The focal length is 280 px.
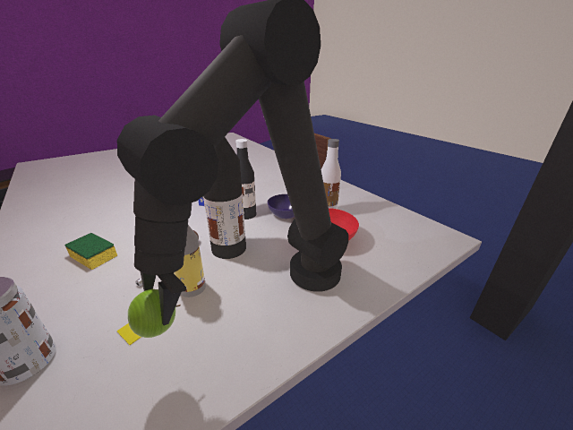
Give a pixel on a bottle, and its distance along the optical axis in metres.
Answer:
(226,206), 0.615 metres

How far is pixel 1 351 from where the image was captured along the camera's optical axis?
1.263ft

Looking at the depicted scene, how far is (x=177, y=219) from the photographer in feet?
1.108

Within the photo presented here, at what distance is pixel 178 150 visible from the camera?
0.298 m

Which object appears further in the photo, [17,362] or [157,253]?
[17,362]

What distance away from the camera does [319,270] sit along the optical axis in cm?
58.7

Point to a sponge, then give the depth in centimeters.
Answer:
(91, 250), 64.7 centimeters

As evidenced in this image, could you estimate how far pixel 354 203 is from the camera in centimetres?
94.6

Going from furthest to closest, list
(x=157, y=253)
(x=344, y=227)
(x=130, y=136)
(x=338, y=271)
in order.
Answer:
(x=344, y=227) → (x=338, y=271) → (x=157, y=253) → (x=130, y=136)

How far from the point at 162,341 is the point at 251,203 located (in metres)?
0.442

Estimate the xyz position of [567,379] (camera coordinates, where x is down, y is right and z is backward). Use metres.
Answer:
(0.668, 1.140, -1.140)

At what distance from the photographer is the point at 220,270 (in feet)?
2.123

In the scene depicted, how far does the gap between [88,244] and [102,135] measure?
2.175m

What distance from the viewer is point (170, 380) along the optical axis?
0.426 metres

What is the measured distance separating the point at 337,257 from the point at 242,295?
0.697 ft

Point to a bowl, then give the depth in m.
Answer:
(280, 204), 0.902 m

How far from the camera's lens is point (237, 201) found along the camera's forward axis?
628 millimetres

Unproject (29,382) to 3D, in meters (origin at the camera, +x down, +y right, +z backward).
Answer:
(0.251, -0.386, -0.422)

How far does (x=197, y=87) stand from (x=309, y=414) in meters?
1.133
